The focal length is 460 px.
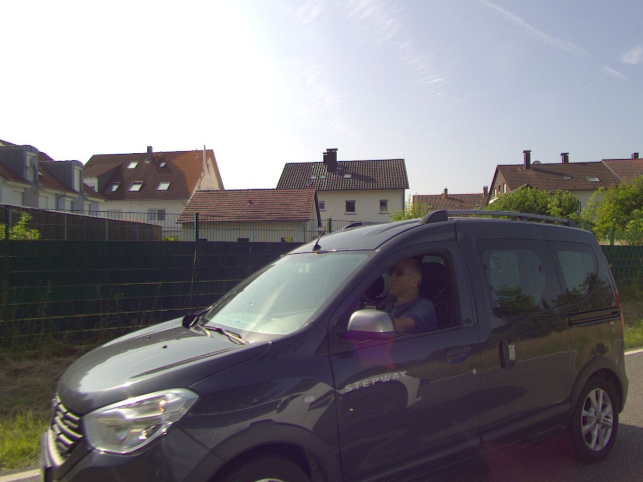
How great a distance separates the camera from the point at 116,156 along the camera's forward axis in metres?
52.3

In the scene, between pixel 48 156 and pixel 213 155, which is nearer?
pixel 48 156

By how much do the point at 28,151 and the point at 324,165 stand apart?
26988mm

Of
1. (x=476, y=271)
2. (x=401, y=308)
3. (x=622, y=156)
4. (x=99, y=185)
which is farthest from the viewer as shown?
(x=622, y=156)

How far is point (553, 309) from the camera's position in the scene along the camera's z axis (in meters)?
3.26

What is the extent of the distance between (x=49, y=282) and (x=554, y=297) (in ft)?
19.4

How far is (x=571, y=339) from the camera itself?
3472 millimetres

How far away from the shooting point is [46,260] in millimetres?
6014

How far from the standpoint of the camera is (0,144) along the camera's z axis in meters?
31.4

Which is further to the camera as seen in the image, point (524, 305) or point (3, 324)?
point (3, 324)

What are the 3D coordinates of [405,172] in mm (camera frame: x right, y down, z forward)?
(8270, -6451, 45773)

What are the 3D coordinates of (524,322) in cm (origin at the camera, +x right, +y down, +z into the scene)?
(137, 53, 316)

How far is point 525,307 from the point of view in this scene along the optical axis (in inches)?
133

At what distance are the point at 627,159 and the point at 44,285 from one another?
58111mm

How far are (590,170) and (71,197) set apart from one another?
165 feet

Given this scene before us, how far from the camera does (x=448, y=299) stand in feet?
9.32

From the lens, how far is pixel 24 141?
31690 millimetres

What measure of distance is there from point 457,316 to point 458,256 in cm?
48

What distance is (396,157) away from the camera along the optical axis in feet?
163

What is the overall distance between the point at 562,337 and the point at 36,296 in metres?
6.02

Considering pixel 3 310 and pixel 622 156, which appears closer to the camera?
pixel 3 310

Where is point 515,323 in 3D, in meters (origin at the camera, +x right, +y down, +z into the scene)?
(1.27, 0.53, 3.07)

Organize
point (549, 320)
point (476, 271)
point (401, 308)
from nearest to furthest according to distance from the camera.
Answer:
point (549, 320)
point (476, 271)
point (401, 308)
